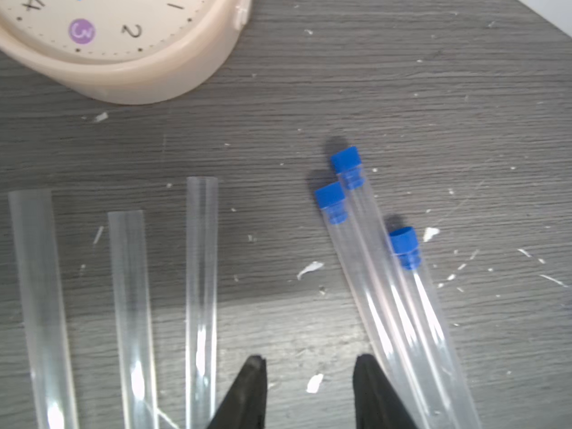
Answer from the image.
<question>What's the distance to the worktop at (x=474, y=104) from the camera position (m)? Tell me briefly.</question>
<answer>About 0.183 m from the camera.</answer>
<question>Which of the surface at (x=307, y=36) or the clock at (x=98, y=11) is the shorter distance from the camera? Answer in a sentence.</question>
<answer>It looks like the clock at (x=98, y=11) is nearer.</answer>
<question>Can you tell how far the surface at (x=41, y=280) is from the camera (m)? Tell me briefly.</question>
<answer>Depth: 0.161 m.</answer>
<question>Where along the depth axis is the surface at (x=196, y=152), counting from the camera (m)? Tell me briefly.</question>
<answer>Around 0.167 m.</answer>
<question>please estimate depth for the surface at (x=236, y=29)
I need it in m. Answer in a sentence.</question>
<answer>The surface at (x=236, y=29) sits about 0.153 m away.</answer>
